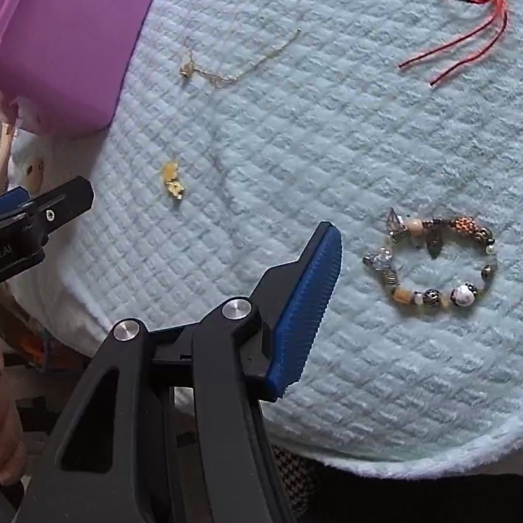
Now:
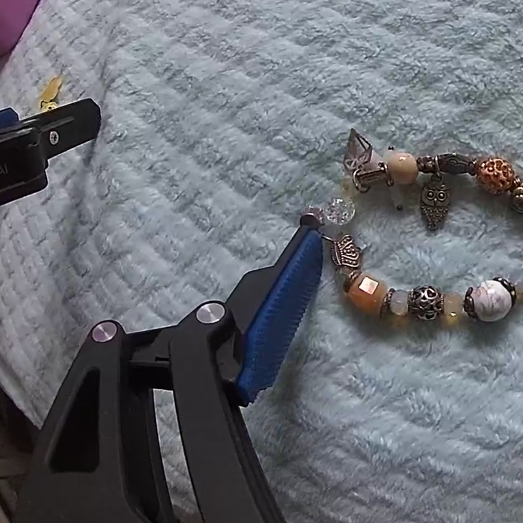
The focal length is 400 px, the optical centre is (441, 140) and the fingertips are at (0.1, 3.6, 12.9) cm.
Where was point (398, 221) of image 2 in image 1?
[416, 252]
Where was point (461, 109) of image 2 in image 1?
[447, 189]
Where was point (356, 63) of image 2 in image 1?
[387, 161]
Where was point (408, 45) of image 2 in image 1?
[416, 148]
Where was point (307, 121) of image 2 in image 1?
[362, 199]
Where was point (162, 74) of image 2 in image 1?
[264, 166]
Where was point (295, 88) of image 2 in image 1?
[353, 179]
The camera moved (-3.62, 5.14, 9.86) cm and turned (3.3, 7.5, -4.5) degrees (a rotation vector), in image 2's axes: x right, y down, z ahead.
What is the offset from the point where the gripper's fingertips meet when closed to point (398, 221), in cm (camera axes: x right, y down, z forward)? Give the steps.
In image 1: (416, 252)
Lens distortion: too large to triangulate
Estimated depth ≈ 12.0 cm
Right of the camera = (x - centre x) × depth / focal length = (398 - 441) × 12.0 / 400 = -1.3 cm
Down from the camera = (y - centre y) × depth / focal length = (221 - 140) × 12.0 / 400 = 2.4 cm
Offset = (right, down, depth) - fingertips = (-1.3, 2.4, 12.0) - (0.1, 3.6, 12.9) = (-1.4, -1.2, -0.9) cm
Would the fingertips close on that exact spot? maybe
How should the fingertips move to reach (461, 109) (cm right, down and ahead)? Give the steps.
In image 1: (447, 189)
Lens distortion: small
Without the rotation = (447, 189) rotated by (-3.3, -7.5, 4.5) degrees = (389, 211)
Parallax in y = 211 - 109 = 102 px
Pixels from centre = 211 - 140 = 71 px
Depth = (focal length × move down - pixels from centre × move ahead) / parallax = (400 × 5.14 - 71 × 9.86) / 102 = (2056 - 700.06) / 102 = 1355.94 / 102 = 13.3 cm
Right of the camera = (x - centre x) × depth / focal length = (461 - 441) × 13.3 / 400 = 0.7 cm
Down from the camera = (y - centre y) × depth / focal length = (109 - 140) × 13.3 / 400 = -1.0 cm
Offset = (right, down, depth) - fingertips = (0.7, -1.0, 13.3) - (0.1, 3.6, 12.9) = (0.6, -4.6, 0.4) cm
Would the fingertips close on that exact spot? no
